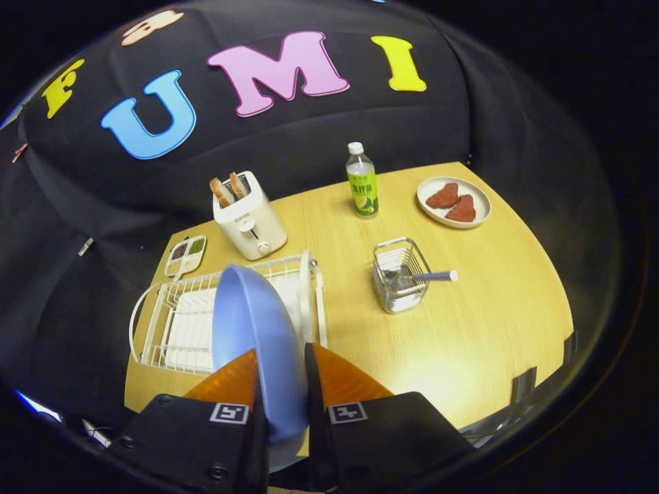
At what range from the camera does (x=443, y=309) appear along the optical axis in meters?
0.357

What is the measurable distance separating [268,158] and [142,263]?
786 millimetres

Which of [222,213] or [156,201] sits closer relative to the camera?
[222,213]

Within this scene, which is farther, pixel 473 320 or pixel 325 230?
pixel 325 230

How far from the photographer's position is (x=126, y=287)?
678mm

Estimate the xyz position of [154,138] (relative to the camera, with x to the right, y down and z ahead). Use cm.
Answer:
(-51.2, -40.0, 45.6)

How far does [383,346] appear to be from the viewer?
34.2 centimetres

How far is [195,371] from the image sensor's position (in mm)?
339

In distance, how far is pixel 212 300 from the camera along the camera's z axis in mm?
456

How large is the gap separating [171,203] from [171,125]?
13.47 inches

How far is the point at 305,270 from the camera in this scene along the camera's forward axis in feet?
1.092

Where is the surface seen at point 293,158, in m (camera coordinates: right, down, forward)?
(-0.104, -0.326, 0.659)

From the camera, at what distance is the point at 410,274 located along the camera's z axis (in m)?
0.393

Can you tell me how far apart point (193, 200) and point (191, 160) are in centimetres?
18.0

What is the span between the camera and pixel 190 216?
728mm

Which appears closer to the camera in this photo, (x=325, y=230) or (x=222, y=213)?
(x=222, y=213)

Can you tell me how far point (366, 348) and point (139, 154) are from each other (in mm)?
872

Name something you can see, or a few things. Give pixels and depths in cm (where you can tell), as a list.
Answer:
- small divided tray [186,255]: 58.1 cm
- spoon [427,276]: 30.7 cm
- pale round dish [454,201]: 50.7 cm
- white boxy toaster [250,219]: 44.4 cm
- white wire dish rack [169,329]
- blue plate [252,329]
